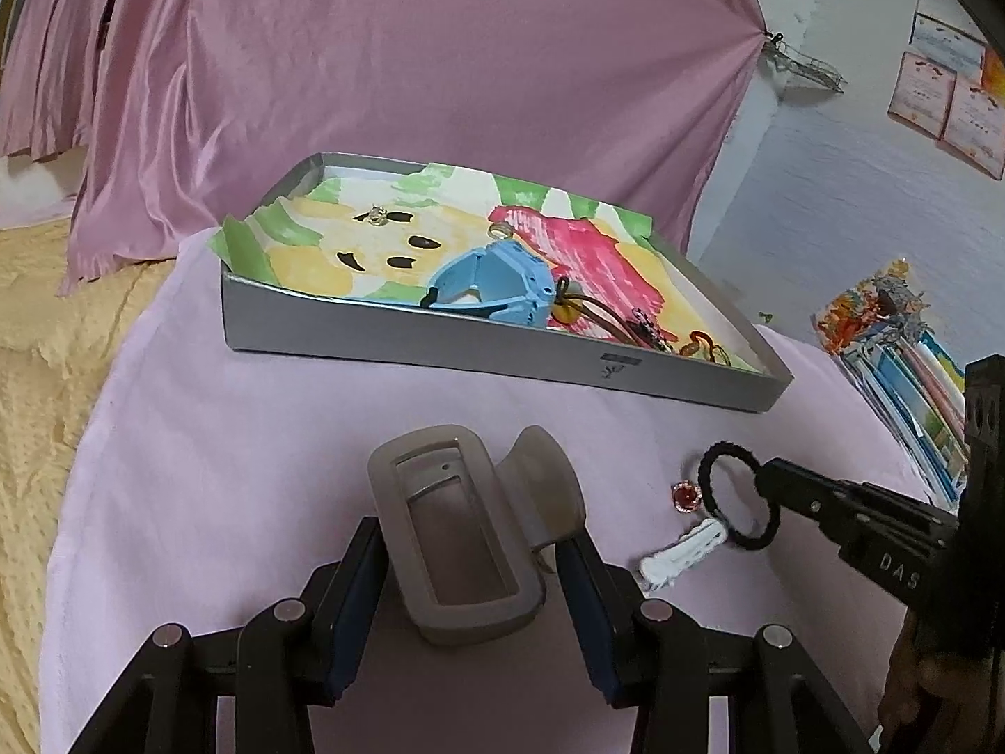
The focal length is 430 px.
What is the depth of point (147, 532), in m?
0.103
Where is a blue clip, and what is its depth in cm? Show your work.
Location: (511, 281)
Edges: (441, 268), (554, 289)
Apparent span = √((554 − 441)² + (289 − 268)²) = 115 px
Actual span ≈ 5.6 cm
Distance from the camera = focal length × actual span / apparent span = 430 × 5.6 / 115 = 20.9 cm
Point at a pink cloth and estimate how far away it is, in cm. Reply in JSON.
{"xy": [218, 480], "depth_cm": 12.5}
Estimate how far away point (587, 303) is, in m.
0.273
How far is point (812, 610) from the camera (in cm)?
15.4
